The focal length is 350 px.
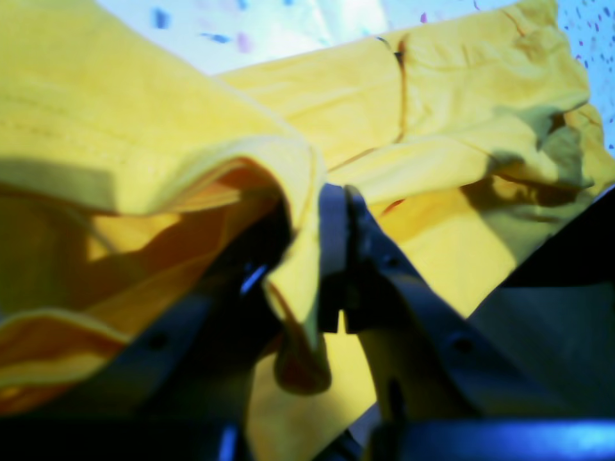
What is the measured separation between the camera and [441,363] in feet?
0.189

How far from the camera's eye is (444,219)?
0.254 meters

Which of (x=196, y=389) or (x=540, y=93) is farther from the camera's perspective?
(x=540, y=93)

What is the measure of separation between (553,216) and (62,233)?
35.9 cm

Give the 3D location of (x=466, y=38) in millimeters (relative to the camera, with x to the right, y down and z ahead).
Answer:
(129, -157, 280)

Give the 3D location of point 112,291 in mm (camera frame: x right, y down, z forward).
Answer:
(-85, 26, 153)

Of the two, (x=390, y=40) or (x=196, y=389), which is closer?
(x=196, y=389)

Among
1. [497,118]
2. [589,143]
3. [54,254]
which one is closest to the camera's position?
[54,254]

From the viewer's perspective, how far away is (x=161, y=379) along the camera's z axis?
0.054 m

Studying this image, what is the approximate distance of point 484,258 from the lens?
10.46 inches

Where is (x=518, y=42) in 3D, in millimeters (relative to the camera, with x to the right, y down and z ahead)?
(190, -170, 307)

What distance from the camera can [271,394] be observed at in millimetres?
185

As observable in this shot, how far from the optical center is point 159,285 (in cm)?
15.5

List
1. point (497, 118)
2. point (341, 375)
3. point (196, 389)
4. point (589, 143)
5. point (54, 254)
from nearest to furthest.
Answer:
point (196, 389), point (54, 254), point (341, 375), point (497, 118), point (589, 143)

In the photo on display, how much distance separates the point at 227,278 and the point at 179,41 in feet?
0.541

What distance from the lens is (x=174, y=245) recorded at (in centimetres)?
16.4

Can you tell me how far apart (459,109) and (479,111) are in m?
0.022

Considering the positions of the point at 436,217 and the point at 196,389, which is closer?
the point at 196,389

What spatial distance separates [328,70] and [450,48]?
11.7 cm

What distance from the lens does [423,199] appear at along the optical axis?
0.248 m

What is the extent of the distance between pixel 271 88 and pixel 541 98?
25.9 cm

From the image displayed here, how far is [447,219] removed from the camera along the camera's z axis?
0.256m

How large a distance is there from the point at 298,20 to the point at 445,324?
0.727ft
